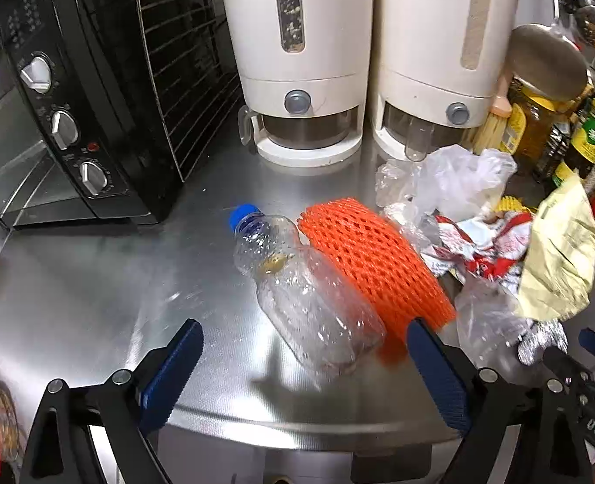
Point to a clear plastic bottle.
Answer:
(302, 289)

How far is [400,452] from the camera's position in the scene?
0.14 m

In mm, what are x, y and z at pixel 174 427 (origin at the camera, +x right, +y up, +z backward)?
(-102, -150, -163)

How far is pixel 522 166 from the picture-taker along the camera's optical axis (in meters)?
0.29

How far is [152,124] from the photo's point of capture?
237 mm

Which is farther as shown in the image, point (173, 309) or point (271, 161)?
point (271, 161)

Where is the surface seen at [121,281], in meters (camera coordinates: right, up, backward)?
(-0.197, -0.043, -0.250)

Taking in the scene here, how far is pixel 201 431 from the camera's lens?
0.16 meters

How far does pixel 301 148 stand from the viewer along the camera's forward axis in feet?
1.06

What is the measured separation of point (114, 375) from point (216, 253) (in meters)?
0.20

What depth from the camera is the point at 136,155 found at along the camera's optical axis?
22.8 cm

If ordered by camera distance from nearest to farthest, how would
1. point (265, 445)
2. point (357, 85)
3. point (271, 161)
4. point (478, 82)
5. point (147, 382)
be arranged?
1. point (147, 382)
2. point (265, 445)
3. point (478, 82)
4. point (357, 85)
5. point (271, 161)

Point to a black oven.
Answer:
[45, 110]

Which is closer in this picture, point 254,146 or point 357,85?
point 357,85

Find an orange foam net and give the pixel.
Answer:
(372,259)

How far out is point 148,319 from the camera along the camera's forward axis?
0.728 ft

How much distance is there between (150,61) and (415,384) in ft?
1.22

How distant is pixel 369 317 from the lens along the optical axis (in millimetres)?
173

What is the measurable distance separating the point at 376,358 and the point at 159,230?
0.27 meters

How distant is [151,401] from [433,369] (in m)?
0.10
